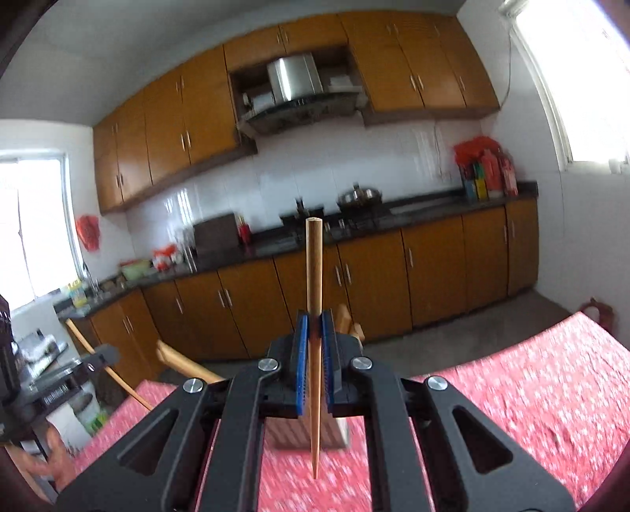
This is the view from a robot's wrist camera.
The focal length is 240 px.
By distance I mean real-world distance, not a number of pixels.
The Euclidean distance from pixel (405,255) to pixel (400,319) measures 43 centimetres.
Of pixel (491,160) and pixel (449,365), the more distant from the viewpoint is pixel (491,160).
Of pixel (405,255) and pixel (288,143), the camera is farther from pixel (288,143).
